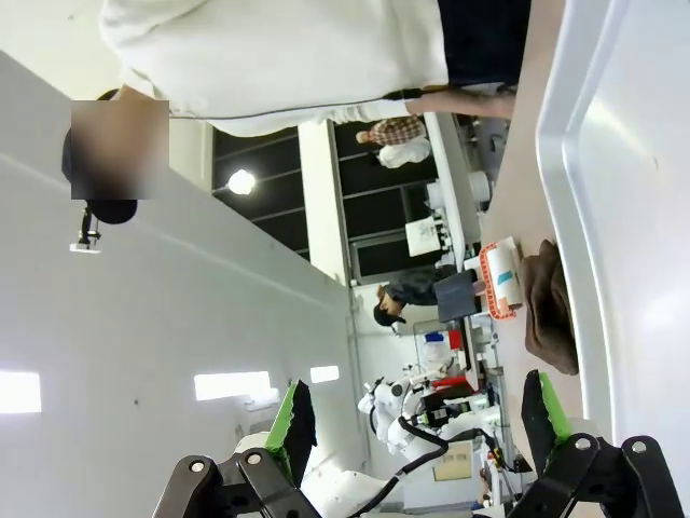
> How far into the scene is pixel column 176, row 226, counting from the camera? Answer in a sentence.
In this image, the depth of pixel column 176, row 226 is roughly 256 cm.
> Order pixel column 159, row 446 and pixel column 472, row 298 by distance to the camera: which is closest? Answer in a sentence.
Checking pixel column 159, row 446 against pixel column 472, row 298, the one with less depth is pixel column 472, row 298.
> Distance from camera to pixel column 216, row 390: does it exceed 600 cm?
no
> Quick one: pixel column 199, row 199 nearer the lens than pixel column 203, row 155?
yes
> What depth does the camera see pixel column 134, row 396 at? Answer in a sentence.
Relative to the camera, pixel column 134, row 396 sits at a depth of 188 cm.
> How far is it from pixel column 203, row 155 over to pixel column 159, row 446? Answer in a sentence.
A straight line from pixel column 203, row 155 to pixel column 159, row 446 would be 497 cm long.
